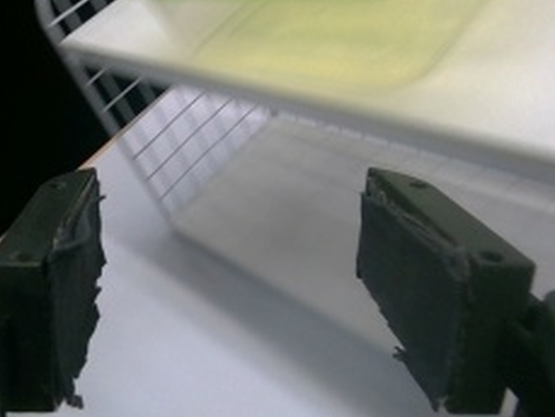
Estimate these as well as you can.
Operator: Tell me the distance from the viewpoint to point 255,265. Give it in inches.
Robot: 16.7
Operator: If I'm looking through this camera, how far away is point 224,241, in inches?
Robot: 17.7
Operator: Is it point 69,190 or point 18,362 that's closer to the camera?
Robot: point 18,362
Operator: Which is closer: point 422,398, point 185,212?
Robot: point 422,398
